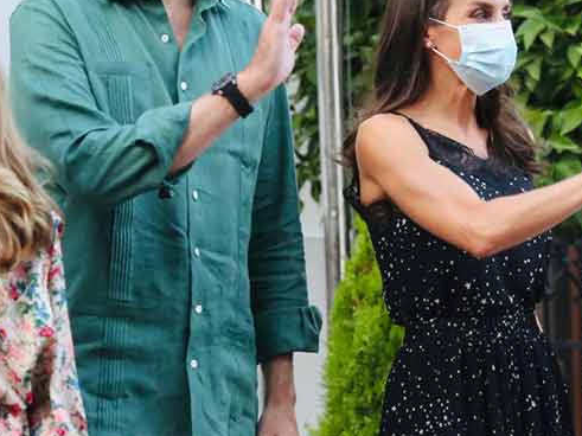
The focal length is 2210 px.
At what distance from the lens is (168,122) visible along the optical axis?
3975mm

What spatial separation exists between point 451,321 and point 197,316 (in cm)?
54

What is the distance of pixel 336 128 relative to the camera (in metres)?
6.52

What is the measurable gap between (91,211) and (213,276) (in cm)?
27

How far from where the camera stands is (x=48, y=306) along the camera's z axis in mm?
3835

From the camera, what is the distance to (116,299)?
4113 mm

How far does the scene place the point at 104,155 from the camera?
3981 mm

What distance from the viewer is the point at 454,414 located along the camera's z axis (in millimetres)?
4304

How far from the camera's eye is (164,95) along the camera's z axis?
167 inches

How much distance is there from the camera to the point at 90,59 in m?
4.19

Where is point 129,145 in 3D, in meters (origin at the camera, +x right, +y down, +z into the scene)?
(-0.29, -0.13, 3.95)

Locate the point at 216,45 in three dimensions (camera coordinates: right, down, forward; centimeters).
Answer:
(-15, -34, 439)

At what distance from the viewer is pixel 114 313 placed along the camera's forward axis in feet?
13.5

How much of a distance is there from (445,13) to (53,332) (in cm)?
119

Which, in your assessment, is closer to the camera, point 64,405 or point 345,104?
point 64,405

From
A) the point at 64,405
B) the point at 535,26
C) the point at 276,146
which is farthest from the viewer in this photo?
the point at 535,26

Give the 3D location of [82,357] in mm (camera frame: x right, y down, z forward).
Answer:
(-385, 256, 4095)

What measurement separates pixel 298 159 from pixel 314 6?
586mm

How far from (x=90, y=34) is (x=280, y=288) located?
0.66 meters

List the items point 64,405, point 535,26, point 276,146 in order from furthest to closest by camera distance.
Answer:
point 535,26 → point 276,146 → point 64,405

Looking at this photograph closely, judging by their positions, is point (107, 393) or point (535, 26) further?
point (535, 26)

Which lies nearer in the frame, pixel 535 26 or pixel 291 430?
pixel 291 430

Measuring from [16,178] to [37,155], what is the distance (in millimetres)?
176
